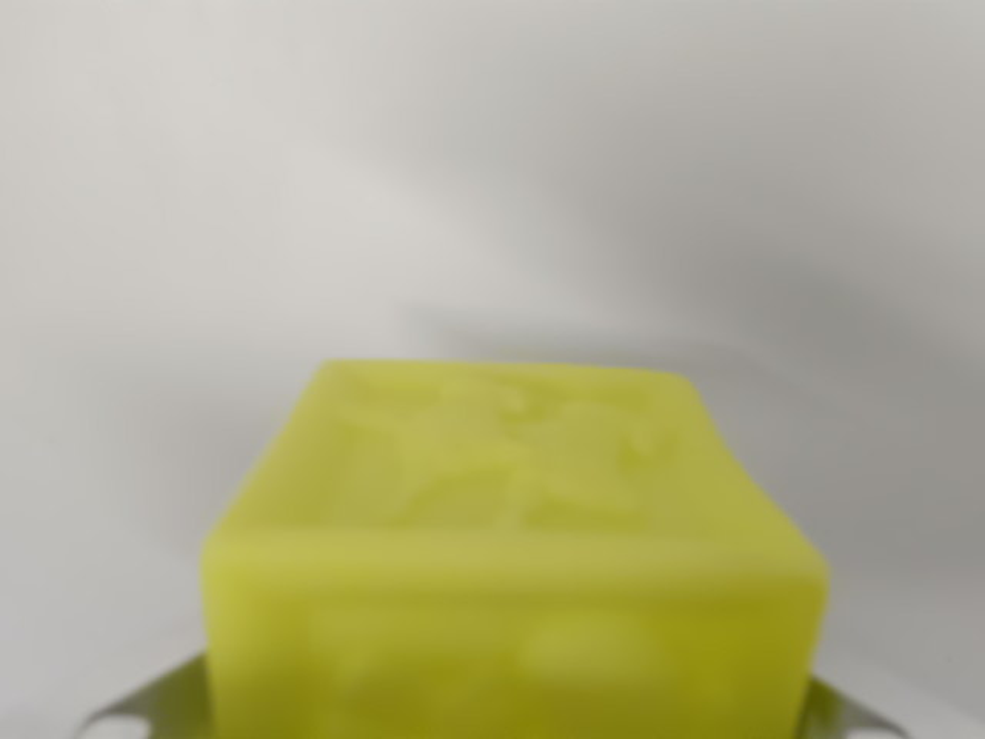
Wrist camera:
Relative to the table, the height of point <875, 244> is 0 mm.
